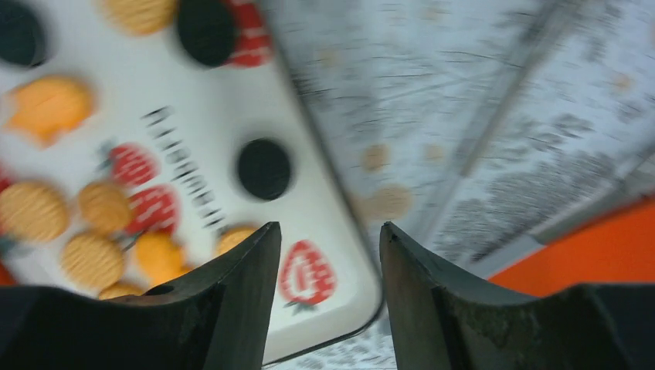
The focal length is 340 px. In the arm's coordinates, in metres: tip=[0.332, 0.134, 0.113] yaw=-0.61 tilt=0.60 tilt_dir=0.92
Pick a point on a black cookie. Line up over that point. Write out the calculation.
Black cookie: at (265, 163)
Spot straight below the gripper: (326, 172)
Offset right in the image ~ -0.044 m
Offset up in the image ~ 0.011 m
Image right, in the arm's axes = (cos(yaw), sin(yaw)) = (cos(-0.61), sin(-0.61)) = (0.820, -0.573)
Image up, in the arm's axes = (-sin(yaw), cos(yaw)) = (0.573, 0.820)
Move = offset right * image right + offset up * image up = -0.044 * (0.820, -0.573) + 0.011 * (0.573, 0.820) = (-0.030, 0.034) m
Target = tip + move = (0.332, 0.134) + (-0.030, 0.034) = (0.302, 0.168) m
Length of the move = sqrt((-0.030)**2 + 0.034**2) = 0.045 m
Lined up to begin with (within 0.02 m)? 0.045 >= 0.02, so no
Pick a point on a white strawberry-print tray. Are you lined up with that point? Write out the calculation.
White strawberry-print tray: at (181, 113)
Spot straight below the gripper: (326, 172)
Offset right in the image ~ -0.104 m
Offset up in the image ~ 0.046 m
Image right, in the arm's axes = (cos(yaw), sin(yaw)) = (cos(-0.61), sin(-0.61)) = (0.820, -0.573)
Image up, in the arm's axes = (-sin(yaw), cos(yaw)) = (0.573, 0.820)
Move = offset right * image right + offset up * image up = -0.104 * (0.820, -0.573) + 0.046 * (0.573, 0.820) = (-0.059, 0.097) m
Target = tip + move = (0.332, 0.134) + (-0.059, 0.097) = (0.273, 0.231) m
Length of the move = sqrt((-0.059)**2 + 0.097**2) = 0.114 m
Lined up (within 0.02 m)? 0.114 >= 0.02, so no
